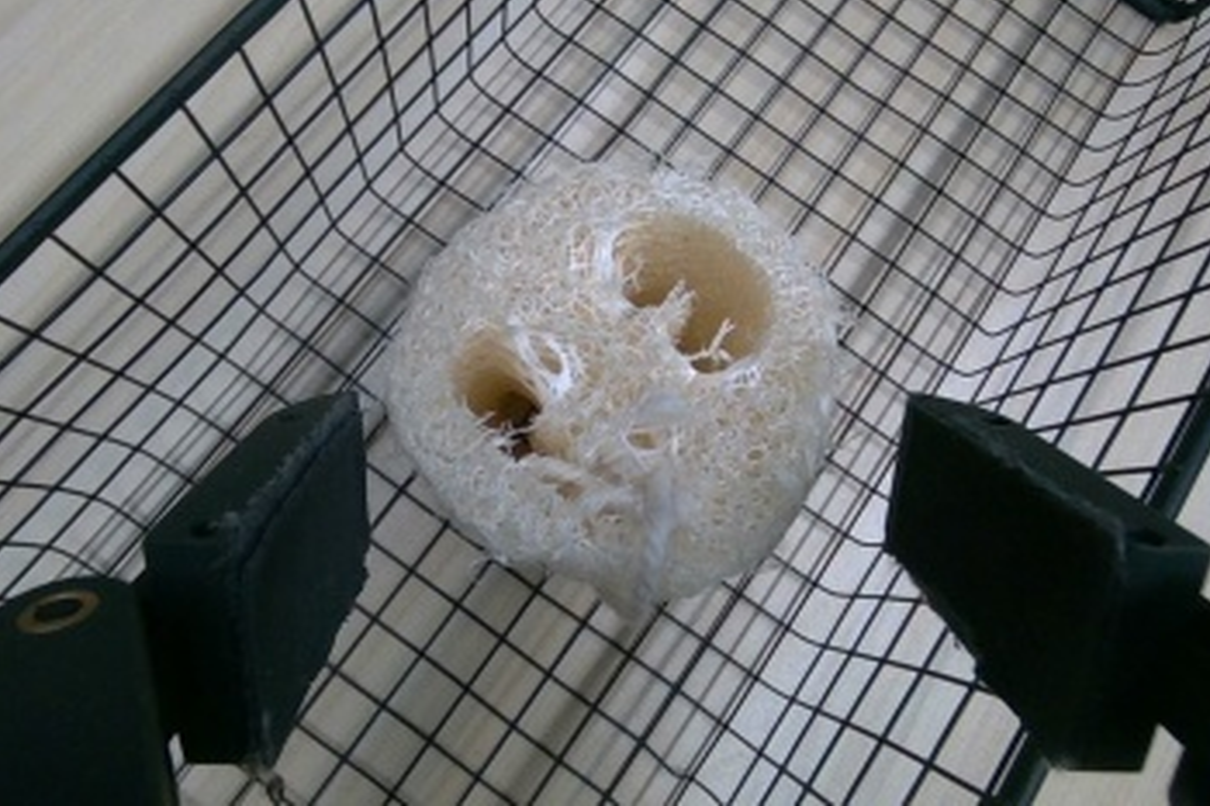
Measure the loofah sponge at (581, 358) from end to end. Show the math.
Actual size ≈ 5.8 cm
Edges: (423, 279), (815, 475)
Size in the image = √((815 − 423)² + (475 − 279)²) = 438 px
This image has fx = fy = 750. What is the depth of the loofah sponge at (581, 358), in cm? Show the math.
Depth = focal length × actual size ÷ size in the image = 750 × 5.8 ÷ 438 = 9.9 cm
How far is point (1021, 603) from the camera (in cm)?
7.5
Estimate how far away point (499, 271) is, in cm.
10.2
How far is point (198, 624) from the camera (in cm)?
6.4
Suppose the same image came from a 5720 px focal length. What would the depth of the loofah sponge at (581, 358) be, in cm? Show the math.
Depth = focal length × actual size ÷ size in the image = 5720 × 5.8 ÷ 438 = 75.7 cm
